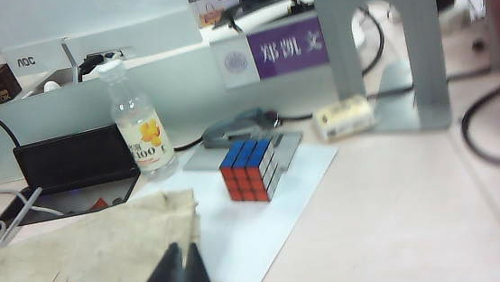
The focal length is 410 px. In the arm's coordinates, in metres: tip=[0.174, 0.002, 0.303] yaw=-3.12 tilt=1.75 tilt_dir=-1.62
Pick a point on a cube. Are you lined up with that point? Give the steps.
Cube: at (247, 169)
Going straight down, the gripper lands: below the picture
Gap right in the picture ≈ -0.034 m
Gap up in the picture ≈ 0.382 m
Picture right, in the arm's axes = (cos(yaw), sin(yaw)) = (cos(-3.12), sin(-3.12)) = (-1.000, -0.022)
Picture up, in the arm's axes = (-sin(yaw), cos(yaw)) = (0.022, -1.000)
Move = gap right · picture right + gap up · picture up = -0.034 · (-1.000, -0.022) + 0.382 · (0.022, -1.000) = (0.042, -0.381) m
New position = tip + move = (0.174, 0.002) + (0.042, -0.381) = (0.216, -0.379) m
Length of the move = √(0.042² + (-0.381)²) = 0.383 m
Lined up (within 0.02 m)? 0.383 ≥ 0.02, so no
